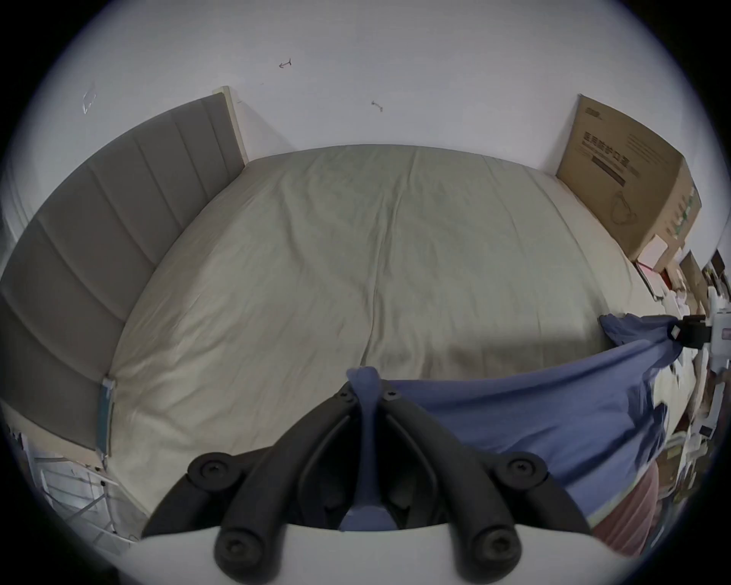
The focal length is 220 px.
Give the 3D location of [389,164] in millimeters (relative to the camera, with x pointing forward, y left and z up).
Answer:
(592, -74, 399)

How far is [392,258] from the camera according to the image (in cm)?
34.3

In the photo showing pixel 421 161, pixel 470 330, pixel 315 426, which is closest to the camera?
pixel 315 426

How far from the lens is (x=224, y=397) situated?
21.8cm

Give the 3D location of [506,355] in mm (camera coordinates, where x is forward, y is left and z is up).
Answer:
(238, -185, -82)

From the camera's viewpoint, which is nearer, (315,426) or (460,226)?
(315,426)

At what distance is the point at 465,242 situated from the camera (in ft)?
1.204

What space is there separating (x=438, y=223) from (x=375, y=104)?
2.056 ft

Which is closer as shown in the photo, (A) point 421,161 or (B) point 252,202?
(B) point 252,202

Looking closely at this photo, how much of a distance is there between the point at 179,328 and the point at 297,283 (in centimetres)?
22.8

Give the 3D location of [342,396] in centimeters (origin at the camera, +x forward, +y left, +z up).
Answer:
(9.2, 1.1, -4.7)

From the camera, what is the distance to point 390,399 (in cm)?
8.6

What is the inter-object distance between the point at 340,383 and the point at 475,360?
16.5cm

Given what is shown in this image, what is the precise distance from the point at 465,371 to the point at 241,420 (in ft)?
0.903

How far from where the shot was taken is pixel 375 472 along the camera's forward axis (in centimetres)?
8.2

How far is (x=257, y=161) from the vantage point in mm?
745

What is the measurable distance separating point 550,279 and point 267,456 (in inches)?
18.29

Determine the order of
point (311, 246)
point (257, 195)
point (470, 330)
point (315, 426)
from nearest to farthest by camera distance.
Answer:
1. point (315, 426)
2. point (470, 330)
3. point (311, 246)
4. point (257, 195)

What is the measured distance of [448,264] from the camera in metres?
0.332

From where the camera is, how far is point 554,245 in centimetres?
36.9

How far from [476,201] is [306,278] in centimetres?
43.8

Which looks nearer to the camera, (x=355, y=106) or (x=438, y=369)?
(x=438, y=369)

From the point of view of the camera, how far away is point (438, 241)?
1.203 ft
